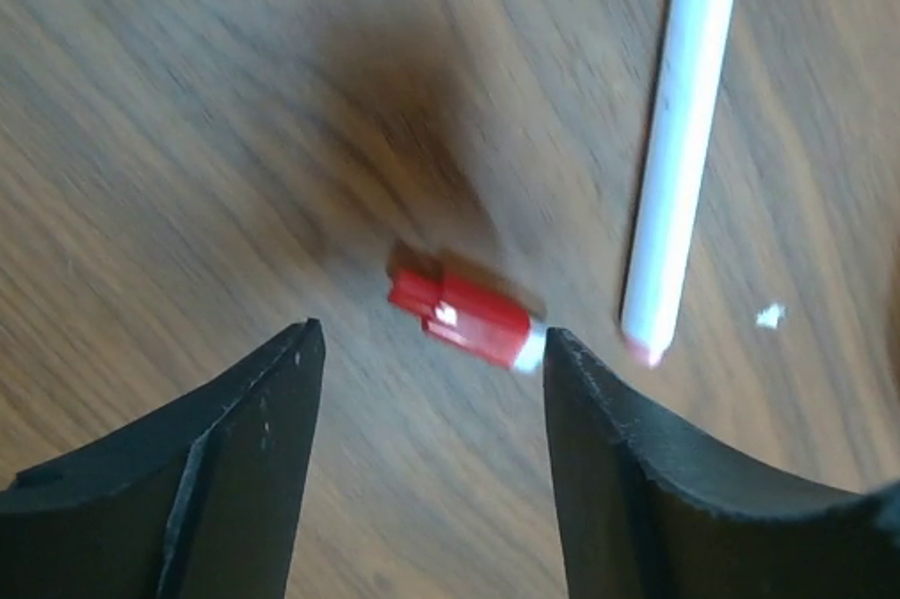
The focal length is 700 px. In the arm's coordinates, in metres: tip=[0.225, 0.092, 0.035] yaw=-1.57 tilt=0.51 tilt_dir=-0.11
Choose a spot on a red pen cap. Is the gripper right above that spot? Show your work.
Red pen cap: at (463, 313)
Spot straight below the gripper: (428, 310)
Error right in the picture ≈ 0.008 m
Error up in the picture ≈ -0.001 m
Picture right, in the arm's axes = (cos(yaw), sin(yaw)) = (cos(-1.57), sin(-1.57)) = (0.001, -1.000)
Picture up, in the arm's axes = (-sin(yaw), cos(yaw)) = (1.000, 0.001)
Move = error right × picture right + error up × picture up = 0.008 × (0.001, -1.000) + (-0.001) × (1.000, 0.001) = (-0.001, -0.008) m
Goal = tip + move = (0.225, 0.092) + (-0.001, -0.008) = (0.224, 0.084) m
Distance to move = √((-0.001)² + (-0.008)²) = 0.008 m
Lined up (within 0.02 m)? 0.008 < 0.02, so yes
